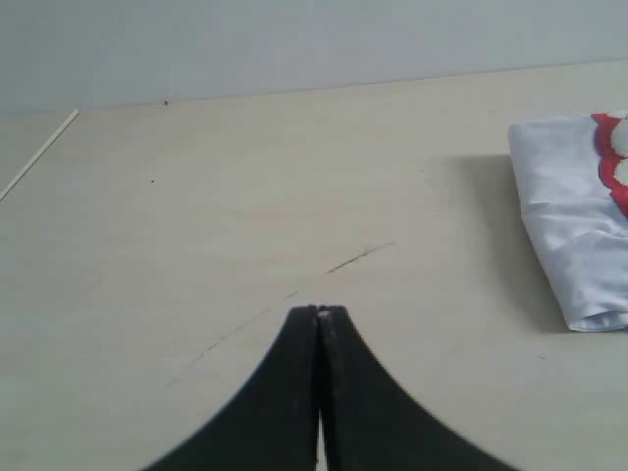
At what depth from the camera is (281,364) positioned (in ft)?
0.29

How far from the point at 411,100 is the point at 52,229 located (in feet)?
1.40

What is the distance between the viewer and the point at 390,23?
1.981 ft

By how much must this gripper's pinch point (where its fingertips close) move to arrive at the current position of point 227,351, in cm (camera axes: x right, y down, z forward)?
(-5.9, 6.1, 20.6)

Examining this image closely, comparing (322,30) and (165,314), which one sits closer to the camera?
(165,314)

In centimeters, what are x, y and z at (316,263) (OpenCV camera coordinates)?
(0.4, 4.0, 38.6)

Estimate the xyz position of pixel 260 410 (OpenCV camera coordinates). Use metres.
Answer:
(-0.008, 0.030, 0.073)

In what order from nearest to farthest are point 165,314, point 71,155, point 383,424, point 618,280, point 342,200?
1. point 383,424
2. point 618,280
3. point 165,314
4. point 342,200
5. point 71,155

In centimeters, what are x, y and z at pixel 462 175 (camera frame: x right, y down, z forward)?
(14.3, -3.7, 46.1)

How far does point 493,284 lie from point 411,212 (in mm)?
102

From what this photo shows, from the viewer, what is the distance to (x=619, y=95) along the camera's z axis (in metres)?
0.55

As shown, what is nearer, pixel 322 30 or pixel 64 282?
pixel 64 282

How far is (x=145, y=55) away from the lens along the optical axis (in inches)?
24.85

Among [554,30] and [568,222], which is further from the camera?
[554,30]

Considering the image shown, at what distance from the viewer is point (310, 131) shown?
0.57 metres

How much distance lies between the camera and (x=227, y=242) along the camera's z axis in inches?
16.51

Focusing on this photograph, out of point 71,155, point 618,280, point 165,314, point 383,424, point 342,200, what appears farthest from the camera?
point 71,155

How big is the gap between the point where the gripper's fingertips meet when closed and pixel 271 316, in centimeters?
23.3

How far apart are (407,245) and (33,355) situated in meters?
0.29

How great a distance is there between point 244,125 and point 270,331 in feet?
1.08

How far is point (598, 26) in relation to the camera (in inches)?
23.83

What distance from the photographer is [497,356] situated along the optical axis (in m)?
0.30

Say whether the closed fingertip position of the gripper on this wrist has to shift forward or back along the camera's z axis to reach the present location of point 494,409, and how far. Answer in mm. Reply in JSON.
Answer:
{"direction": "forward", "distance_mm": 154}

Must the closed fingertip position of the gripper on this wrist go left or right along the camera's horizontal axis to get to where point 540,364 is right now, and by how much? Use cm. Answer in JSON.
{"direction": "right", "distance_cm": 13.5}

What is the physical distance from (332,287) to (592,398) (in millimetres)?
174

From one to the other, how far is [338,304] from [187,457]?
0.959ft

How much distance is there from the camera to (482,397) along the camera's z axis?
11.03 inches
